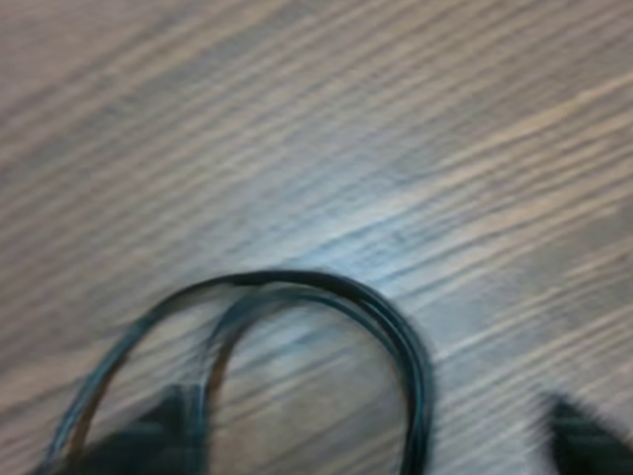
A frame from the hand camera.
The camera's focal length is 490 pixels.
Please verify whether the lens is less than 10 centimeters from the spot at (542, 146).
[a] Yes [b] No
[b]
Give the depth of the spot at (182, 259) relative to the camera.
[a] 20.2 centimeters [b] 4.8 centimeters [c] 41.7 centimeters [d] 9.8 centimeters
[a]
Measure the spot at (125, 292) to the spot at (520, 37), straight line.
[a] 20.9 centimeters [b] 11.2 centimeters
[a]
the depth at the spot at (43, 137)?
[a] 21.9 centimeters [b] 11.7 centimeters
[a]
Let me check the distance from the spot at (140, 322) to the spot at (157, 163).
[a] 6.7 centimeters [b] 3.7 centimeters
[a]
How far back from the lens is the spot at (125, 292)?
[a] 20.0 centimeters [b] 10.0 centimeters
[a]
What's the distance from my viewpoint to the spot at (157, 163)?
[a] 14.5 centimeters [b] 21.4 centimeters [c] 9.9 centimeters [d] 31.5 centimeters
[b]
